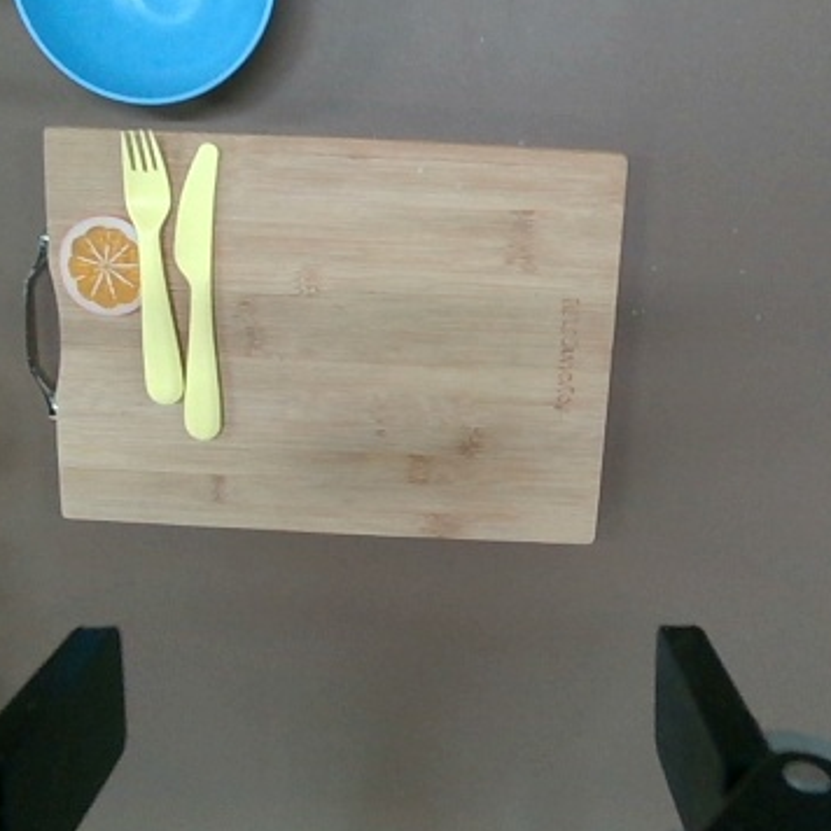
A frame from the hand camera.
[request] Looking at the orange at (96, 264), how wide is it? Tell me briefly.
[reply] The orange at (96, 264) is roughly 1.8in across.
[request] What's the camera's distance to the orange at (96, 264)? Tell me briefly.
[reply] The depth at the orange at (96, 264) is 20.3in.
